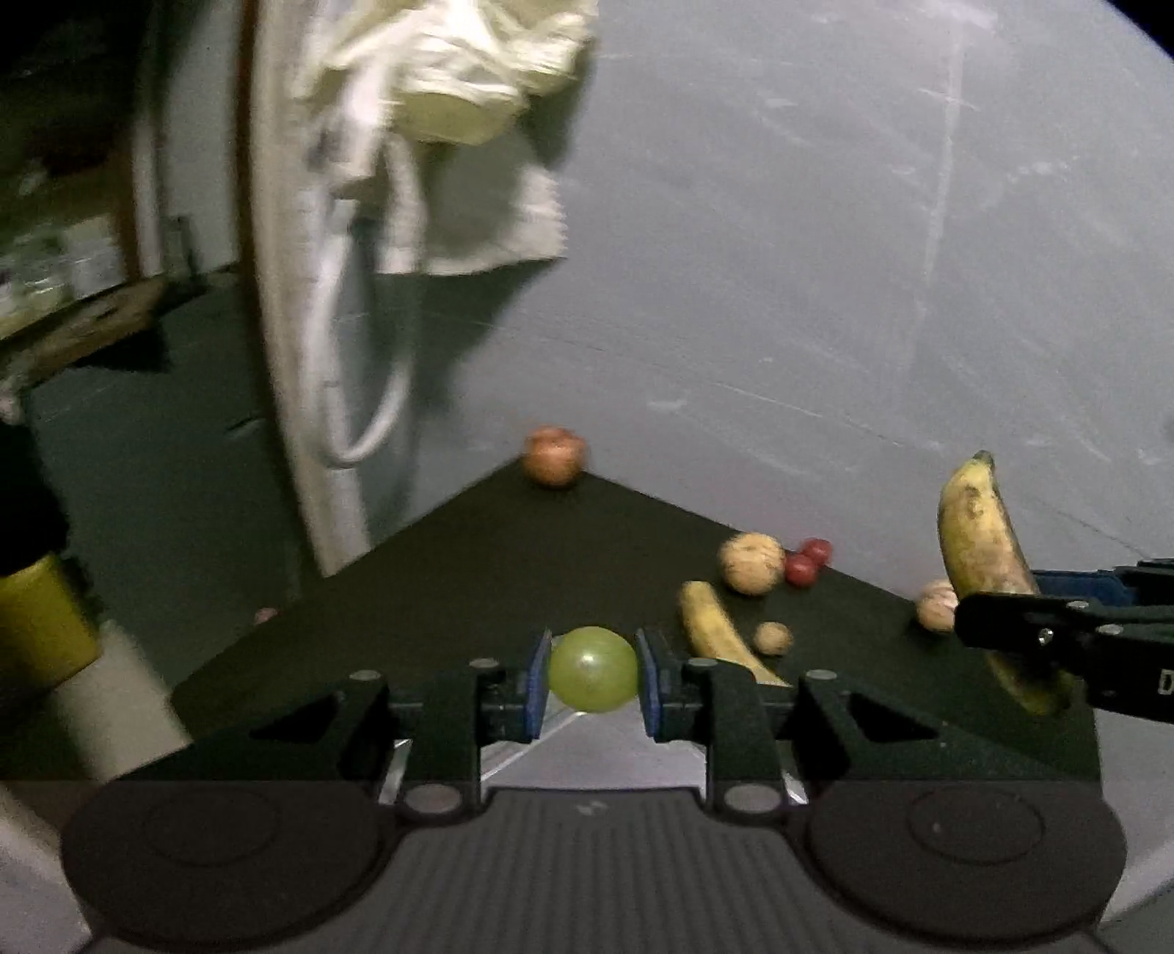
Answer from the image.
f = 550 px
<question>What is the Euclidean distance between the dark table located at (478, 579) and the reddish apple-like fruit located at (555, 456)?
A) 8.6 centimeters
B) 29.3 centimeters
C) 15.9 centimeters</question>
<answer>C</answer>
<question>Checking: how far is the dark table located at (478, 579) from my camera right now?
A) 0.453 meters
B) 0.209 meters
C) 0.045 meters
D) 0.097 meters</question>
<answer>A</answer>
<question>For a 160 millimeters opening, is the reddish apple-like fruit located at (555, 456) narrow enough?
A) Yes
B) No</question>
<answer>A</answer>
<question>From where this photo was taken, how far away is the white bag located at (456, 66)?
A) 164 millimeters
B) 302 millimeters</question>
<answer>B</answer>
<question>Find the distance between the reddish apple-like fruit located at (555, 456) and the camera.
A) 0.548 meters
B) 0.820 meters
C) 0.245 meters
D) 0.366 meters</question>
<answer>A</answer>
